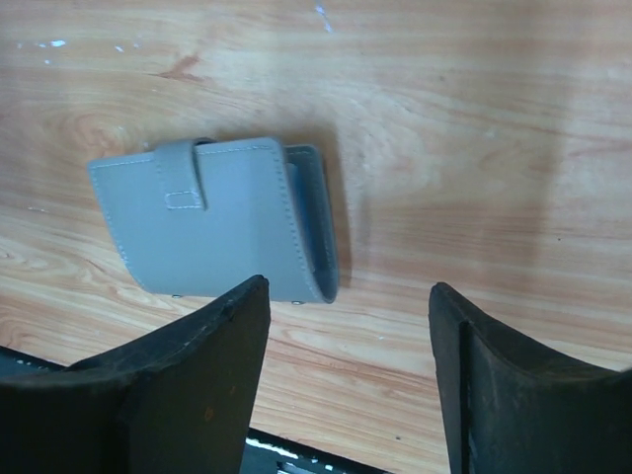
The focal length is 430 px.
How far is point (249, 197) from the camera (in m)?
0.172
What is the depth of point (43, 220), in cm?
25.5
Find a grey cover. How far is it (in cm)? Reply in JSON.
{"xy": [216, 209], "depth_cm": 17.9}
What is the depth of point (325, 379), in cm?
22.6
